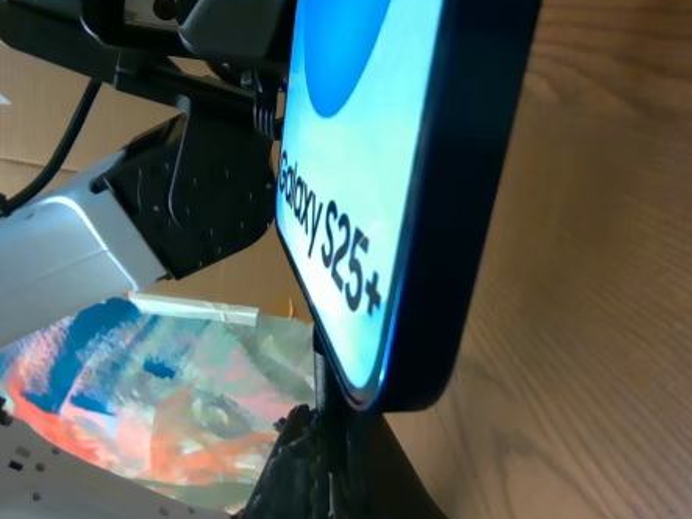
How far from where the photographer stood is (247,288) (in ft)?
3.033

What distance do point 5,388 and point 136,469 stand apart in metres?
0.312

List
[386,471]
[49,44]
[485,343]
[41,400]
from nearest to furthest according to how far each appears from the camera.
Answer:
[386,471] → [49,44] → [485,343] → [41,400]

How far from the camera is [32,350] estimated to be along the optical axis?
0.923m

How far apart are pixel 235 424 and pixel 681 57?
993 mm

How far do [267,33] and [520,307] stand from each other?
0.275m

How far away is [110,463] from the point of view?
40.93 inches

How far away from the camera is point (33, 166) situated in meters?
0.773

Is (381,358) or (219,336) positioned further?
(219,336)

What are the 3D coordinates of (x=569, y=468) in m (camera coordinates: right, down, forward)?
(0.119, 0.111, 0.275)

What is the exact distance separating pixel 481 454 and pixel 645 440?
0.458 ft

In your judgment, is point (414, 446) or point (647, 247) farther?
point (414, 446)

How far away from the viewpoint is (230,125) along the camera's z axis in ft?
0.657

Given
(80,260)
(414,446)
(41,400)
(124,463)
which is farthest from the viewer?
(124,463)

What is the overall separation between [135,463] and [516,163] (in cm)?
101.9

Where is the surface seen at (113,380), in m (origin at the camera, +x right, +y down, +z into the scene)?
(-0.455, 0.237, 0.966)

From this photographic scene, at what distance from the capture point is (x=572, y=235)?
30.1cm

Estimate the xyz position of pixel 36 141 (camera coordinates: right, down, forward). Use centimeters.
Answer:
(-48.2, -18.4, 75.9)

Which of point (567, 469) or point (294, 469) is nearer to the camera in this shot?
point (294, 469)

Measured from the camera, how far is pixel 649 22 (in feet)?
0.880

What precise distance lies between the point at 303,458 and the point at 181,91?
6.65 inches

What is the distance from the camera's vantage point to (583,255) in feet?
0.952

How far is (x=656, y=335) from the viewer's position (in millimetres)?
236
